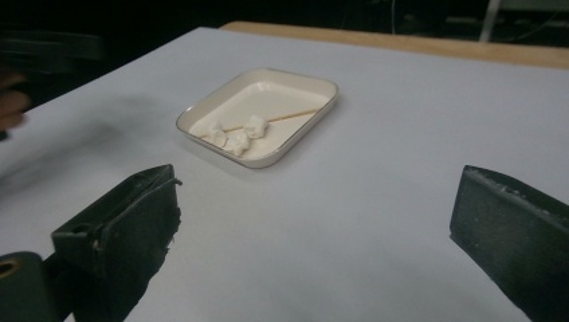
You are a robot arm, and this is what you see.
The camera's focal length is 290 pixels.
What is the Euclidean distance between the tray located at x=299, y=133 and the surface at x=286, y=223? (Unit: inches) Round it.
Looks like 4 in.
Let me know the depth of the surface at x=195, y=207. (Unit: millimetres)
It's roughly 256 mm from the lens.
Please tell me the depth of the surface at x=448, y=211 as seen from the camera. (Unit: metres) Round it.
Roughly 0.21 m.
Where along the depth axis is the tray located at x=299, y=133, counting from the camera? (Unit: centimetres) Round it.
Estimated at 28 cm.
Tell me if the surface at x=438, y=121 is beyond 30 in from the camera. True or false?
False
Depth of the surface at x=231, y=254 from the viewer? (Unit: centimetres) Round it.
It's about 22 cm away.
